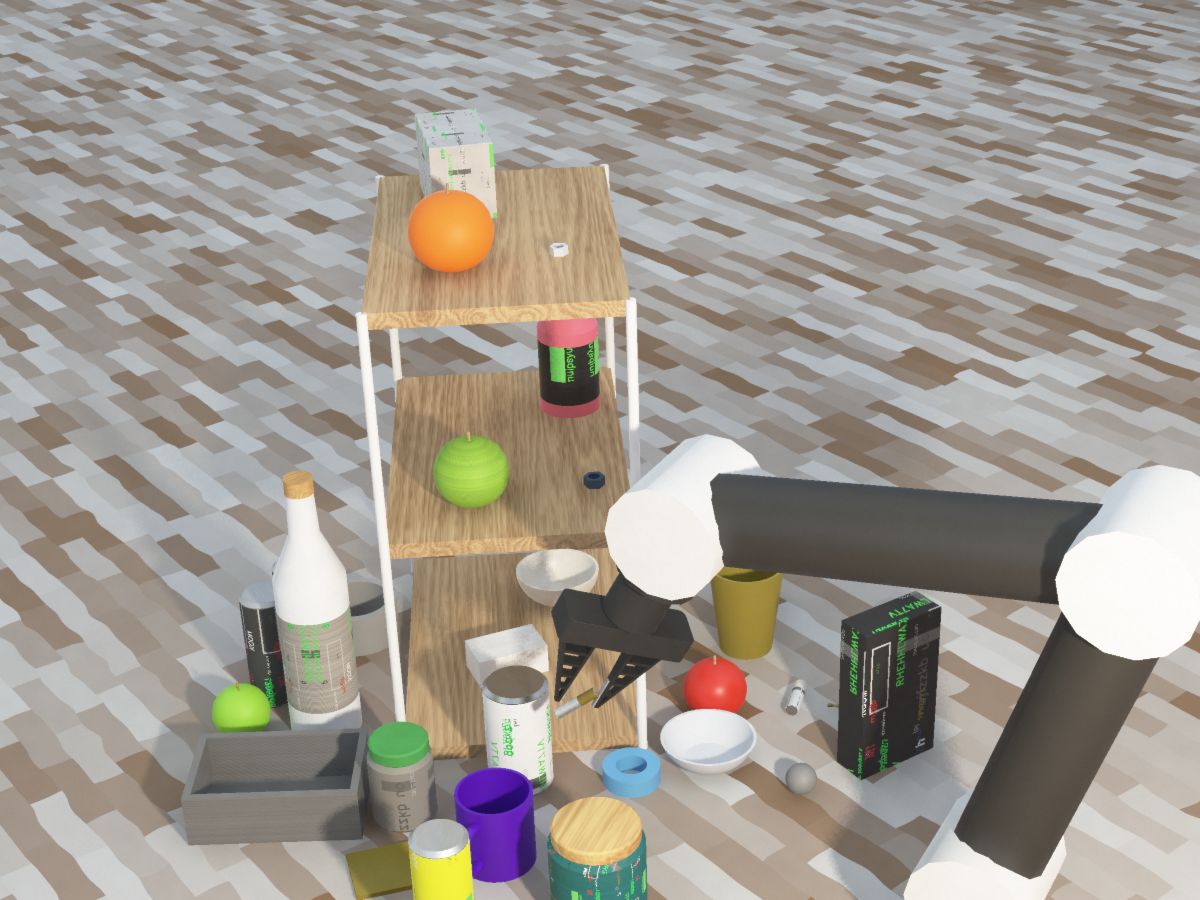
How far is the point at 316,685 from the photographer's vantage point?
194.0 centimetres

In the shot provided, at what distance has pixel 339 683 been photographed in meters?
1.949

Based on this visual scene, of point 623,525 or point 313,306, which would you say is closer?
point 623,525

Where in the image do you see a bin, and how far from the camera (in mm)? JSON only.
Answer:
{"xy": [277, 787], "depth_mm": 1907}

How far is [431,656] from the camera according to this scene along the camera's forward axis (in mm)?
2090

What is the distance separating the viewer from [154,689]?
2.078 meters

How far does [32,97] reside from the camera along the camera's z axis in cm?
421.3

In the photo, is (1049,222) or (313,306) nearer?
(313,306)

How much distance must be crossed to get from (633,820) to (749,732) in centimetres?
27.7

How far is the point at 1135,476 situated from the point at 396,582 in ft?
3.527

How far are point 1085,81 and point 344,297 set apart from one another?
1.853 meters

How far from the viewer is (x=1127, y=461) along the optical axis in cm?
248.5

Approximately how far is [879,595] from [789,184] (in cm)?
147.7

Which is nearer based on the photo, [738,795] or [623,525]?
[623,525]

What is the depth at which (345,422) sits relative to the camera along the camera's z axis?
2.668 meters

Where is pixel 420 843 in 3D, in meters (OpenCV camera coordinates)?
(-0.156, 0.341, 1.615)

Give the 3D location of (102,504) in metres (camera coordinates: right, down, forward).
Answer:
(-0.659, 0.072, 2.470)

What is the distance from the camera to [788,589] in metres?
2.224
